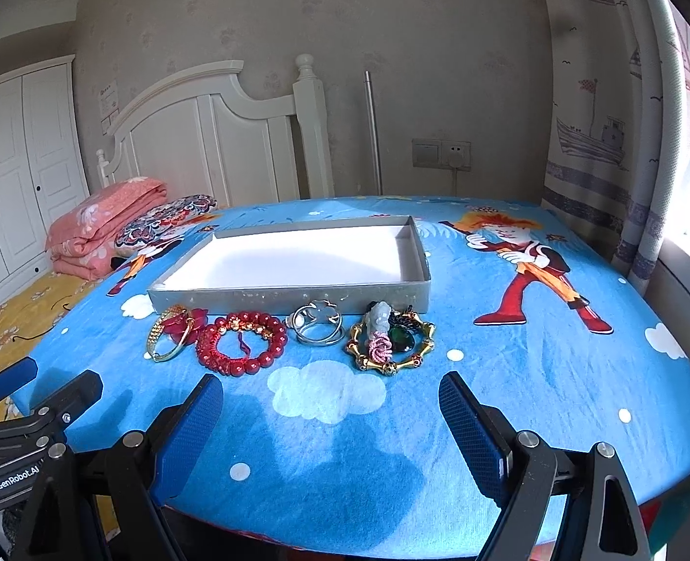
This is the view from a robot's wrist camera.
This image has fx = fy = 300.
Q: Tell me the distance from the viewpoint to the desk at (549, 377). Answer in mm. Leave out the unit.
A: 177
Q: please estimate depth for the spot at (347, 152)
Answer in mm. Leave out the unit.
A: 924
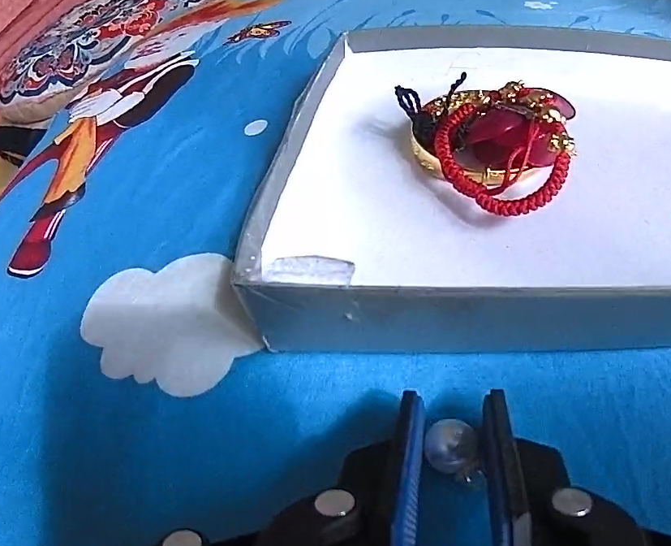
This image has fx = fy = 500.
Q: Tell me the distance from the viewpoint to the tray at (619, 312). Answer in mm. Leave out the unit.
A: 117
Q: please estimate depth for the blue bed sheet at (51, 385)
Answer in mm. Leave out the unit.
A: 168
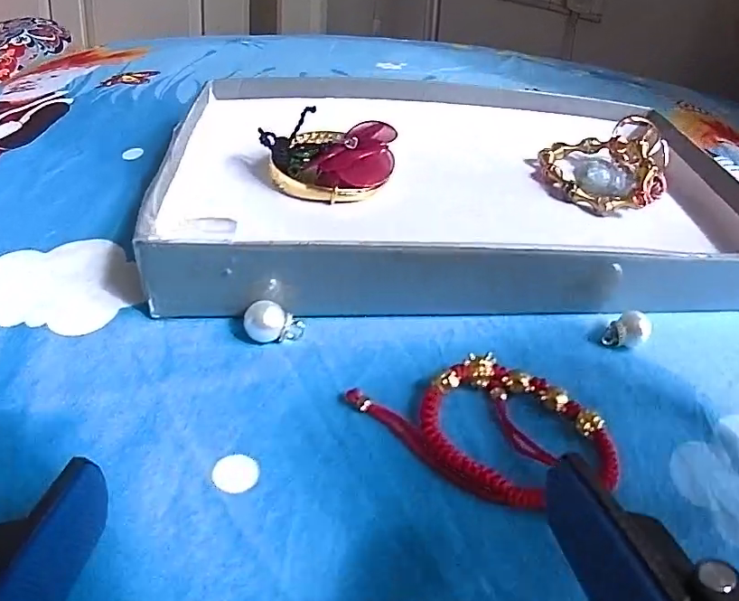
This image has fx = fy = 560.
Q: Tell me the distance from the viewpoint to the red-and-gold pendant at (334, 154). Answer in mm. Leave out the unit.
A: 245
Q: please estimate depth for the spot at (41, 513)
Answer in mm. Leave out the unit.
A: 82
